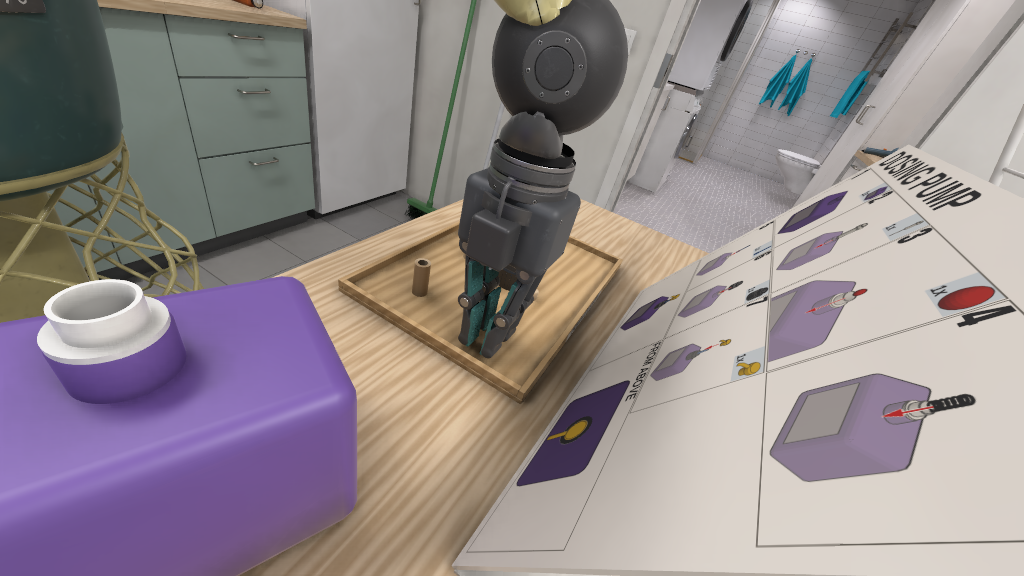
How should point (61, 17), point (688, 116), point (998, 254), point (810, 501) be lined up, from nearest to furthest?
point (810, 501) → point (998, 254) → point (61, 17) → point (688, 116)

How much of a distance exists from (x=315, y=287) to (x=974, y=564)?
459 mm

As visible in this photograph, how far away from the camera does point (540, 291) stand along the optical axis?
0.496m

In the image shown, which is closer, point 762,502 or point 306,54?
point 762,502

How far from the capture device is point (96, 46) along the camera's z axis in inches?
18.55

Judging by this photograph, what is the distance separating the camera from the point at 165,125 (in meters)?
1.248

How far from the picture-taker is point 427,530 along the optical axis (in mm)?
255

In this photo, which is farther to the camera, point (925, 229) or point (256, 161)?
point (256, 161)

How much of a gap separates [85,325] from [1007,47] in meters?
1.887

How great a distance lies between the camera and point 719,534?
0.137m

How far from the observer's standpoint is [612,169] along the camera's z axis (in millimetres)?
1777

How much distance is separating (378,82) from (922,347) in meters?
2.148

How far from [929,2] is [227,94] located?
5990 millimetres

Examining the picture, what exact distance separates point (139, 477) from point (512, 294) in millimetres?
236

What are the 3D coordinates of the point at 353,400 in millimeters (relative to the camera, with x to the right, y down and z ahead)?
(-77, 54, 188)

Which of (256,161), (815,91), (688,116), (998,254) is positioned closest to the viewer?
(998,254)

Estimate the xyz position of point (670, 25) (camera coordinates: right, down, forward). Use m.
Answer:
(0.591, -0.979, 1.456)

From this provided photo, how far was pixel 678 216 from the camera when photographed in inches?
130.51

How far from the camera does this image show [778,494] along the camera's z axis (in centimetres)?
13.6

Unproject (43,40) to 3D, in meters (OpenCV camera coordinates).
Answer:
(-0.491, -0.260, 0.409)

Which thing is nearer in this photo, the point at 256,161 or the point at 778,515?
the point at 778,515

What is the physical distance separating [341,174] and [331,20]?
64.3 cm

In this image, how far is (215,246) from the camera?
162.9 centimetres
